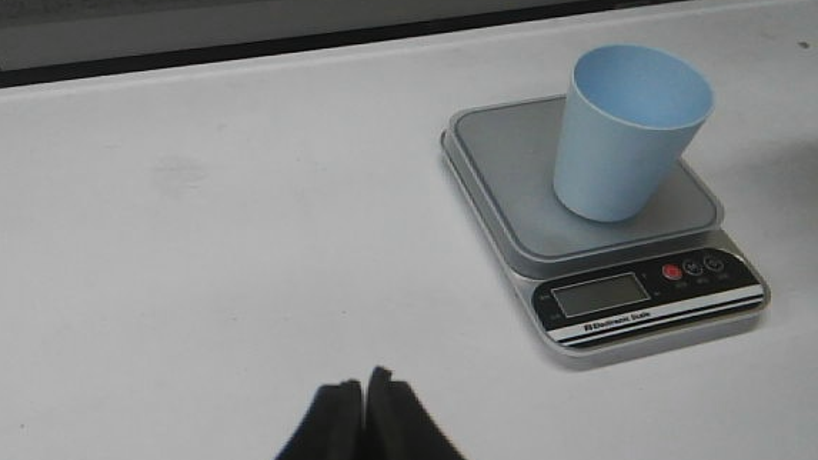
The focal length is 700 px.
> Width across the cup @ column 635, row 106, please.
About 7 centimeters
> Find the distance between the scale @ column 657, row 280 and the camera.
About 42 centimeters
